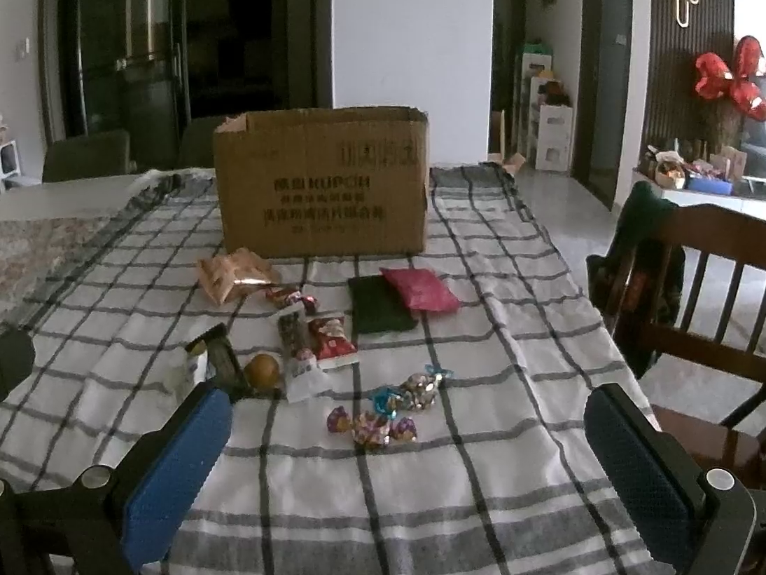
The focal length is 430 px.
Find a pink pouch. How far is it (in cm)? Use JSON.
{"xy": [423, 291], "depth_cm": 37.5}
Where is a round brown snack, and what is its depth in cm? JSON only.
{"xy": [263, 373], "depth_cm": 29.1}
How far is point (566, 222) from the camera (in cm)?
256.9
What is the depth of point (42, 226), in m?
0.597
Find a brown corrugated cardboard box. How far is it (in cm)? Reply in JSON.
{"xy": [306, 180], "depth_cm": 43.6}
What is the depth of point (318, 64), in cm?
146.6
